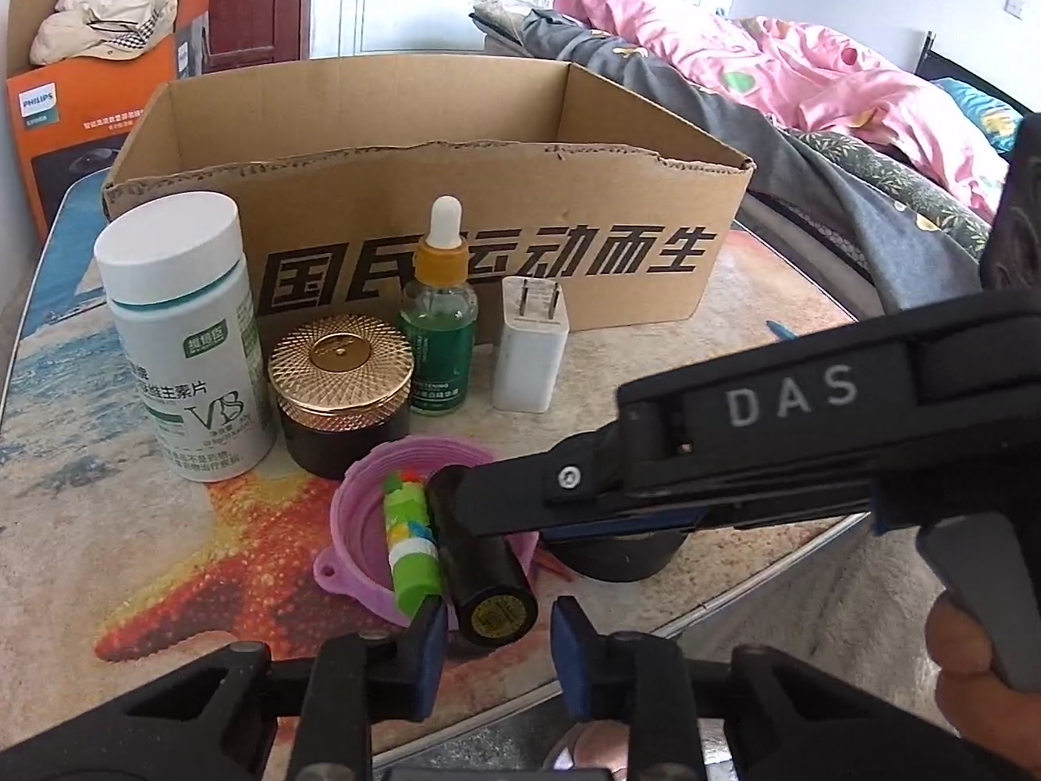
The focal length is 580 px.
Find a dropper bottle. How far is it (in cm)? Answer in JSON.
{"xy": [443, 315], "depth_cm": 22.9}
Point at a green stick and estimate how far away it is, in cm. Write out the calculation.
Location: (408, 550)
Edge pixels: (387, 548), (433, 541)
Span in the image = sqrt((433 - 387)^2 + (548 - 541)^2) = 47 px
Physical span: about 1.4 cm
Depth = focal length * physical span / span in the image = 580 * 1.4 / 47 = 17.3 cm
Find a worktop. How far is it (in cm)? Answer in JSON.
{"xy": [182, 565], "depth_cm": 20.1}
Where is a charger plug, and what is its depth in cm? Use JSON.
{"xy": [531, 347], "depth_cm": 24.6}
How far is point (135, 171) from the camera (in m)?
0.201
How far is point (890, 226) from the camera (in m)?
0.413
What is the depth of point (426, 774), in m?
0.062
